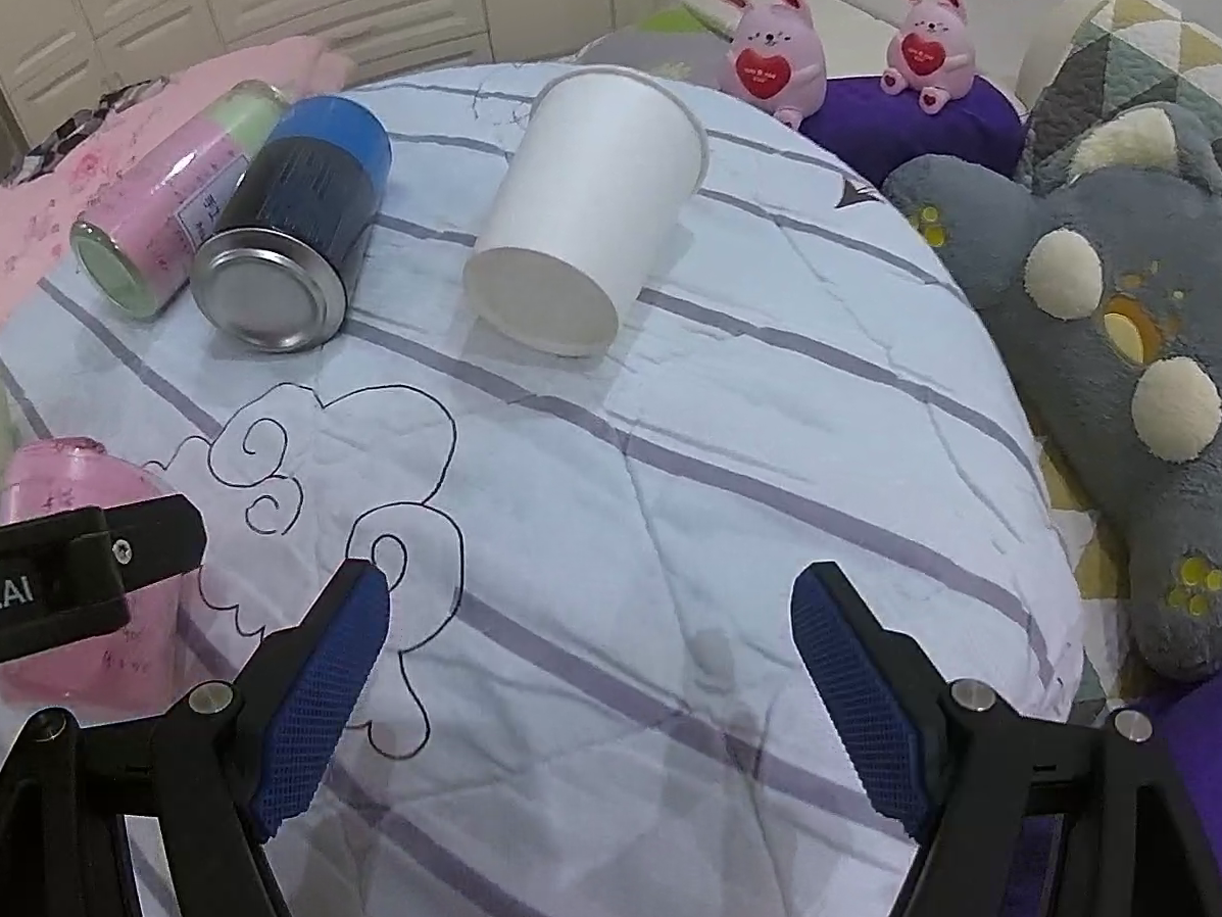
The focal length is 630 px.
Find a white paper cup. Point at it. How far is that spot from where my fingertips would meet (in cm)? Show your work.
Where the fingertips would meet: at (592, 581), depth ~ 12.9 cm
White paper cup: at (612, 156), depth ~ 19.0 cm
Ahead = object depth - fingertip depth = 19.0 - 12.9 = 6.1 cm
Right of the fingertips ~ 0.7 cm
Down from the fingertips ~ -11.6 cm
Total distance = sqrt(ahead**2 + right**2 + down**2) = sqrt(6.1**2 + 0.7**2 + (-11.6)**2) = 13.1 cm
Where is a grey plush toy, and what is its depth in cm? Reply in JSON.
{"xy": [1094, 276], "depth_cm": 44.8}
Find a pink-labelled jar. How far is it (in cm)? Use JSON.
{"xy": [125, 672], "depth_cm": 11.9}
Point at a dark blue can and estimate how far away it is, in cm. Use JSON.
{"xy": [278, 267], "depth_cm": 19.8}
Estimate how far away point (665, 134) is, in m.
0.20
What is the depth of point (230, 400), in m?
0.22
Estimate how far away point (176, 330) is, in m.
0.25
